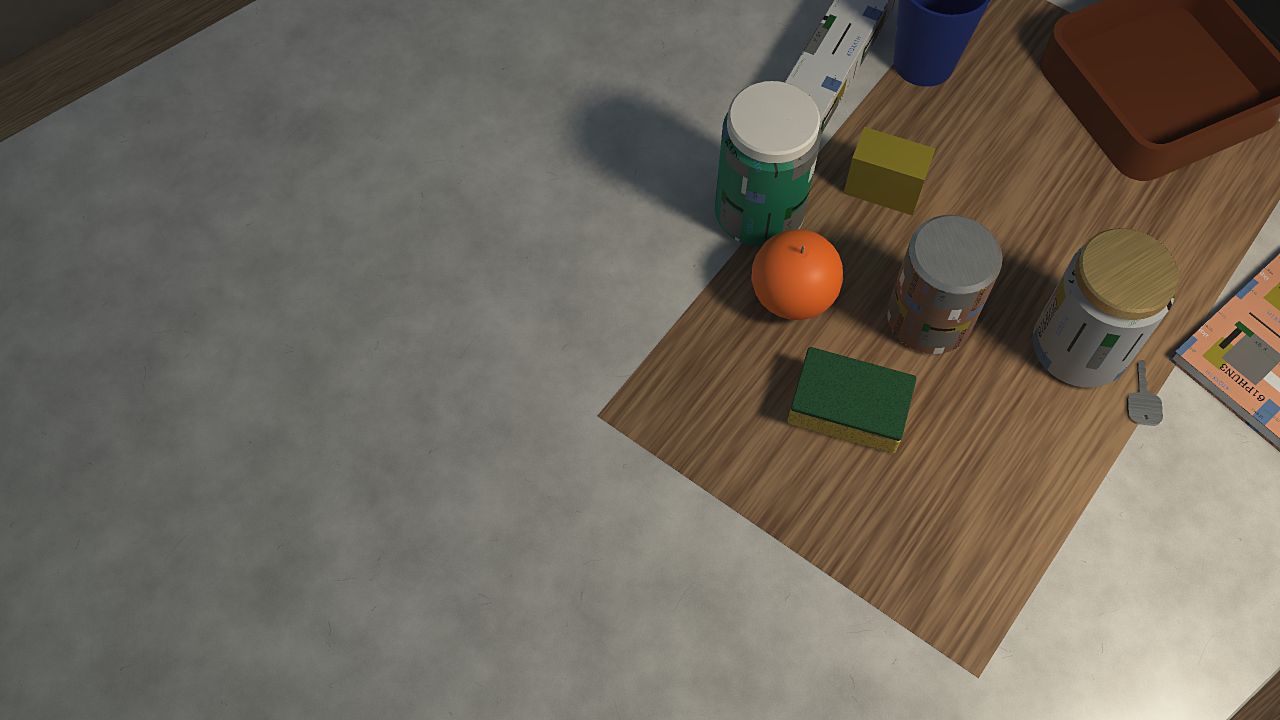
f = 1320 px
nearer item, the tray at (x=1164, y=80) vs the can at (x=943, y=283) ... The can
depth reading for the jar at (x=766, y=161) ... 1065 mm
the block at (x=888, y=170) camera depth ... 1153 mm
